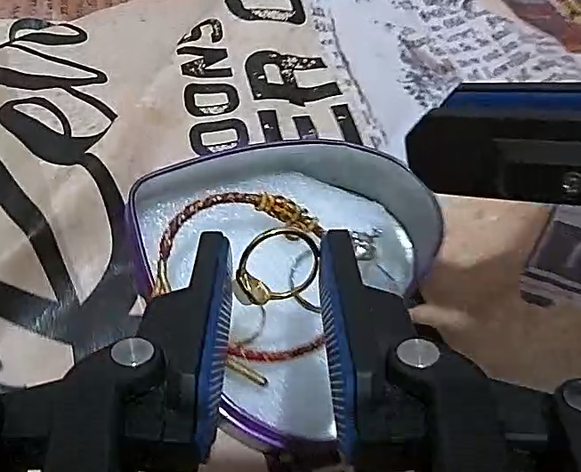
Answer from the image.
excess range of the spot at pixel <195, 164> relative to the spot at pixel <351, 371> = 3 in
Euclidean distance the spot at pixel <351, 371> to the spot at pixel <195, 164> = 4 in
camera depth of the spot at pixel <67, 195> = 7 in
farther one between the spot at pixel <396, 353> and the spot at pixel <160, 253> = the spot at pixel <160, 253>
est. distance the spot at pixel <67, 195> to the spot at pixel <213, 276> = 4 in
measured depth of the spot at pixel <213, 276> = 4 in
